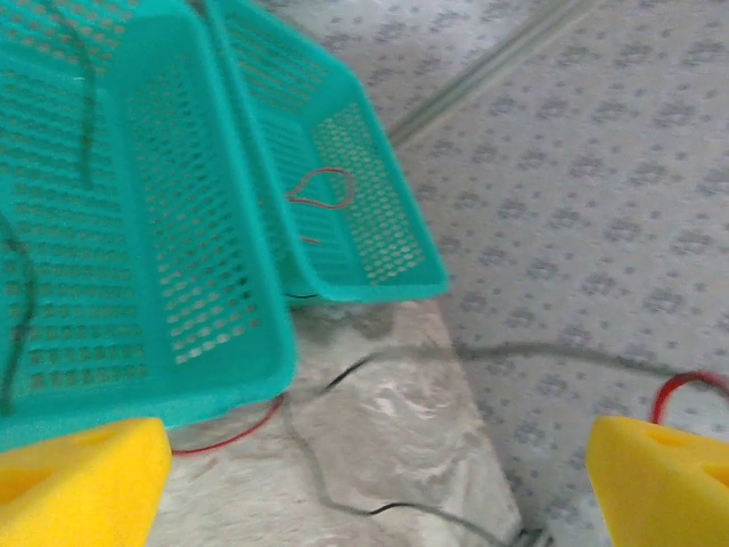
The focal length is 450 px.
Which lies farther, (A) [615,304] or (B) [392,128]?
(B) [392,128]

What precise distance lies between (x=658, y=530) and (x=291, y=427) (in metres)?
0.36

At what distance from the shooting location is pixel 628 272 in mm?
650

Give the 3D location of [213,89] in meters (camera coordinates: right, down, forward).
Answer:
(-0.125, -0.147, 0.354)

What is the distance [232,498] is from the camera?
12.81 inches

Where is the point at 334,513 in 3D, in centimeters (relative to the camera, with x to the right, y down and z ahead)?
(-3.1, 21.0, 38.9)

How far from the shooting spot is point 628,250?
652 millimetres

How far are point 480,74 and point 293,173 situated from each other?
1.381ft

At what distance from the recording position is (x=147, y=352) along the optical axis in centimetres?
32.1

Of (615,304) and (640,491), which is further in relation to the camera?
(615,304)

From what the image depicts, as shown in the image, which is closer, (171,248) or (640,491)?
(640,491)

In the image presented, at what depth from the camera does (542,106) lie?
73.6 centimetres

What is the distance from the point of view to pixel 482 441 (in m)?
0.65

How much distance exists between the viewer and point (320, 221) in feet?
1.90

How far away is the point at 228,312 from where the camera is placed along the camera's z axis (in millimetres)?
311

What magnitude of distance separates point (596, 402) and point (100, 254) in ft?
2.18

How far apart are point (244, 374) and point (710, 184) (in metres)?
0.65
